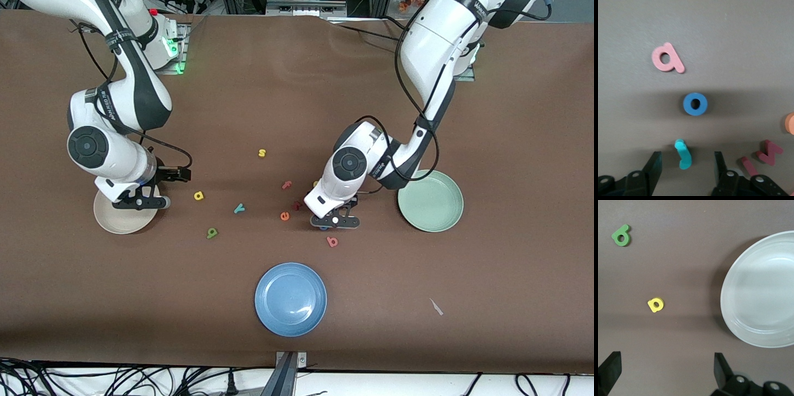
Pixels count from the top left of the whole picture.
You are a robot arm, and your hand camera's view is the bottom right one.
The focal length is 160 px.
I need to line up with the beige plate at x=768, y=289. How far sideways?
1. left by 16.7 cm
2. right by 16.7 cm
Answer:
2
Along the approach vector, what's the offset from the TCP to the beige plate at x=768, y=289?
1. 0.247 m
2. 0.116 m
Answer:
2
